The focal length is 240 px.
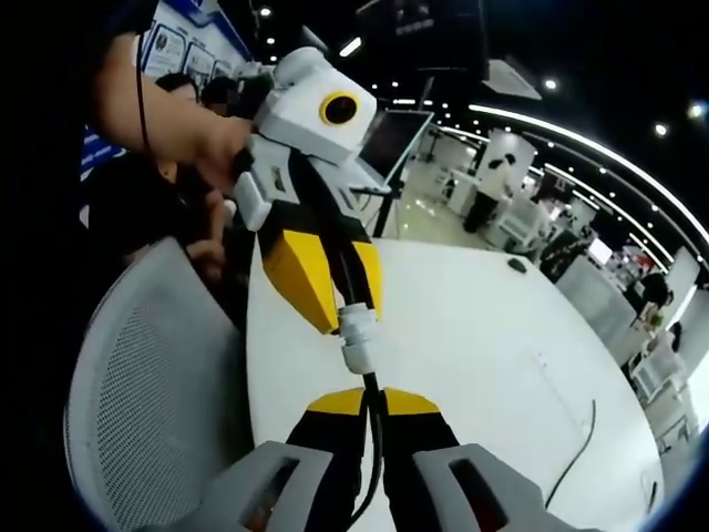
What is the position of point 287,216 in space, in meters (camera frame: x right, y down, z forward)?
(-0.037, -0.028, 0.106)

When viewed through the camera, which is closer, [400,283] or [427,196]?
[400,283]

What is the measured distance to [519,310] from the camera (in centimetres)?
57.5

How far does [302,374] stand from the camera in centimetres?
29.2

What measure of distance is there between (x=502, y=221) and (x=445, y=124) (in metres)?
4.064

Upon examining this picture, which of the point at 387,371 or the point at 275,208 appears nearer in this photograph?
the point at 275,208

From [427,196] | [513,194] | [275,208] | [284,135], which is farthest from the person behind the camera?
[427,196]

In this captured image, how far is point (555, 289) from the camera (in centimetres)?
81.6

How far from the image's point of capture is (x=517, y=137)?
13.306 ft

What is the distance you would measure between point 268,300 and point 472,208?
3.697m

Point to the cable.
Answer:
[367, 384]

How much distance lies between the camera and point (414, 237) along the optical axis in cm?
269.8

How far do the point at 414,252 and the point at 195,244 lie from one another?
0.705 meters

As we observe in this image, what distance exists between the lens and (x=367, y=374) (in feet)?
0.345

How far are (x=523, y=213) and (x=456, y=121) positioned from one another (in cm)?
408.1

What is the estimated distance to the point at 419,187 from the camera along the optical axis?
15.294 ft

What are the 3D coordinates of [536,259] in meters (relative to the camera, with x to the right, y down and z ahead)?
(2.179, -0.191, 2.386)

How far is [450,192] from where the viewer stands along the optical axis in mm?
4053
